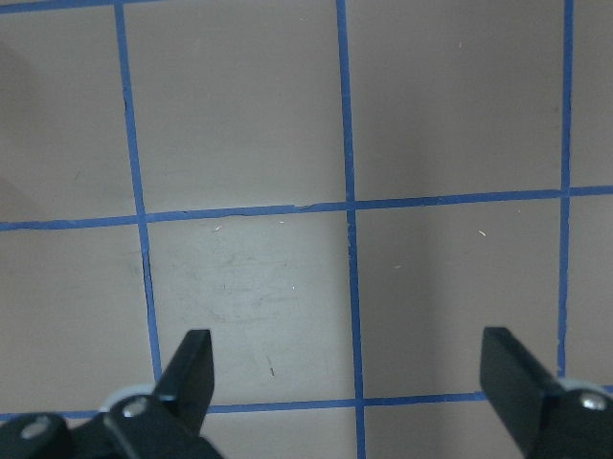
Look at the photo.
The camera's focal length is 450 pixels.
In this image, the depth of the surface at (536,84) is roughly 49 cm.
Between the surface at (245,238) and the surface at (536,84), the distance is 36 cm.
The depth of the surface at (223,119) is 50 cm.
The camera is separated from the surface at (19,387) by 54 cm.
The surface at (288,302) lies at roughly 52 cm from the camera.
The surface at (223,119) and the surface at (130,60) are 12 cm apart.
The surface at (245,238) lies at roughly 51 cm from the camera.
